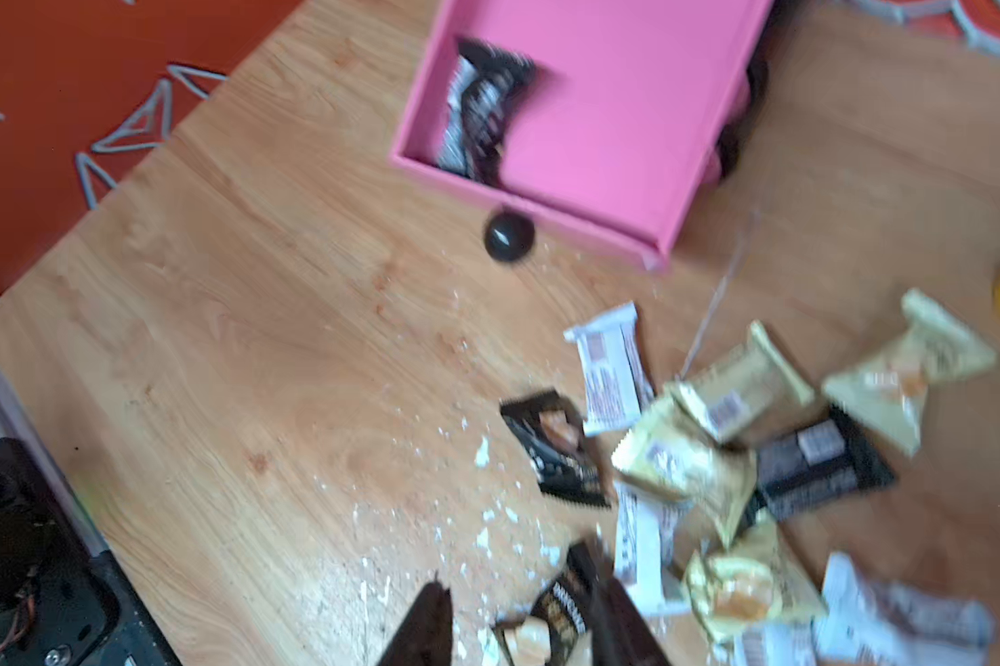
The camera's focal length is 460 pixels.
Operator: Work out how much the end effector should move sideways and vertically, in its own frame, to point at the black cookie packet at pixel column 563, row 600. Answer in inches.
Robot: right 0.9; down 5.8
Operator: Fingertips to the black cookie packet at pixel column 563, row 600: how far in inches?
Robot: 7.3
